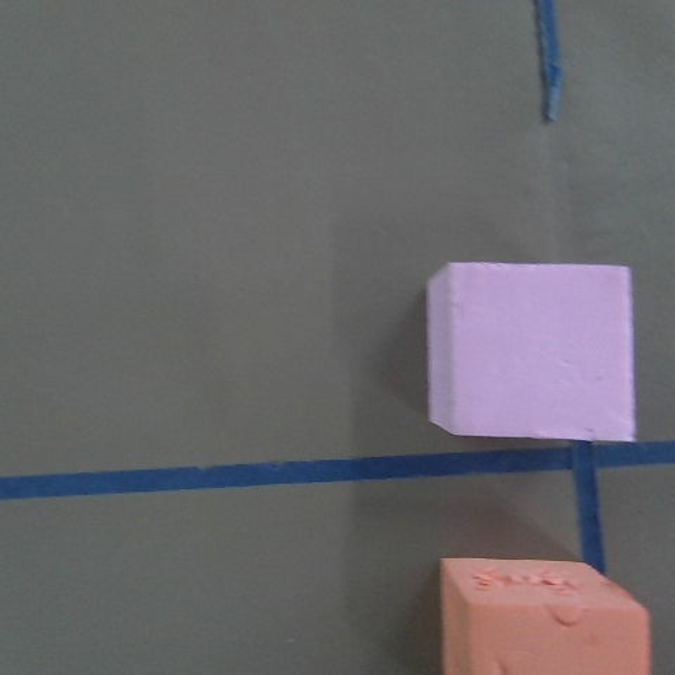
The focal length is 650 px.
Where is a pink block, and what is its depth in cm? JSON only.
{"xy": [530, 341], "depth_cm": 22.7}
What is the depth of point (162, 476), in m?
0.285
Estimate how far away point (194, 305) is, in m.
0.288
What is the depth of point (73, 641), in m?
0.284
